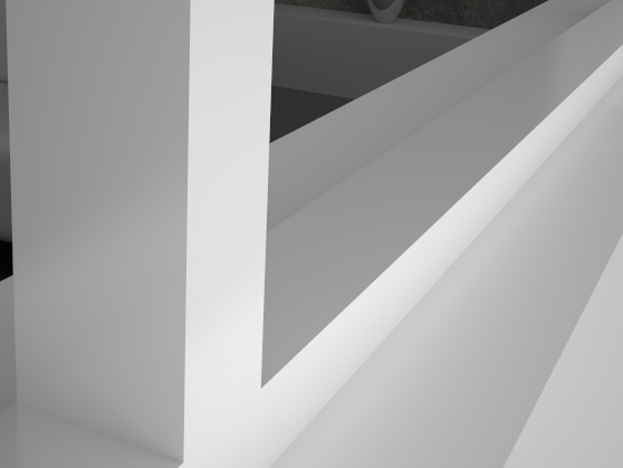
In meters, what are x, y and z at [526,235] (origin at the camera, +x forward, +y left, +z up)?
(0.99, -0.21, 0.00)

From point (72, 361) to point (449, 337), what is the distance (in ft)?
1.11

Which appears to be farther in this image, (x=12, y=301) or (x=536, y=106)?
(x=536, y=106)

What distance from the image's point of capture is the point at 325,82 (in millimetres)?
4949

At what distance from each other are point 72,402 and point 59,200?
113mm

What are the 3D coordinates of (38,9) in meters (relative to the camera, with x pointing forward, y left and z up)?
(0.47, 0.13, 0.11)

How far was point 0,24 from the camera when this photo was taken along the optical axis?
3426 mm

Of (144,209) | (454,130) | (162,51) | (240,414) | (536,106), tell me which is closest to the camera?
(162,51)

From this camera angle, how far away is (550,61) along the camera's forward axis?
1477 mm

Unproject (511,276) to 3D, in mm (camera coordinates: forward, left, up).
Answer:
(895, -179, -37)

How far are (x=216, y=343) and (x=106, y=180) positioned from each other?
0.34ft

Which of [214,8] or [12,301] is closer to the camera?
[214,8]

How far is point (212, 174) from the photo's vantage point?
49 cm

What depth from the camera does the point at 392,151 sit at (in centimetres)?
102

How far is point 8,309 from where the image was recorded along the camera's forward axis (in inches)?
31.3

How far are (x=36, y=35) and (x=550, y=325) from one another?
0.50m

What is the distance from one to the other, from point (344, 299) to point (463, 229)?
10.3 inches

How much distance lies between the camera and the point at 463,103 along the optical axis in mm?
1221

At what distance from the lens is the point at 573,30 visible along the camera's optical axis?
1.74m

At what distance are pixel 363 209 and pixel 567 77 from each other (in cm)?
64

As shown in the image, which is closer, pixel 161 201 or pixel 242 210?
pixel 161 201

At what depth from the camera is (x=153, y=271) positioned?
1.62 ft

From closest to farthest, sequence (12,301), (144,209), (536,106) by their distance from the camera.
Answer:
1. (144,209)
2. (12,301)
3. (536,106)
